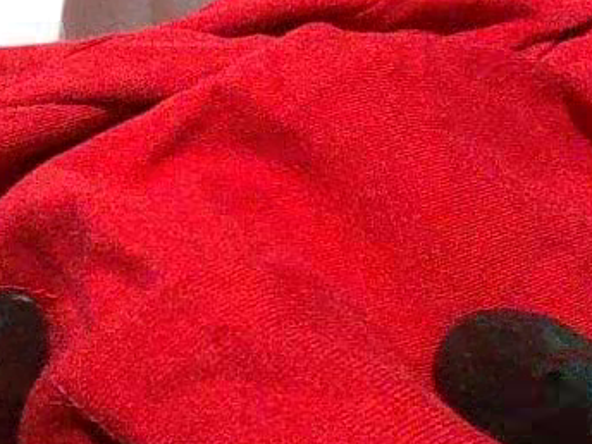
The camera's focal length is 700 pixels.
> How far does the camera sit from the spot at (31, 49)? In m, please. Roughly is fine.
0.12 meters
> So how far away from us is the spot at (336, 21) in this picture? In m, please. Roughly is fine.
0.14 meters
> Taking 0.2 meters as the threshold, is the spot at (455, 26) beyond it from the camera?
No
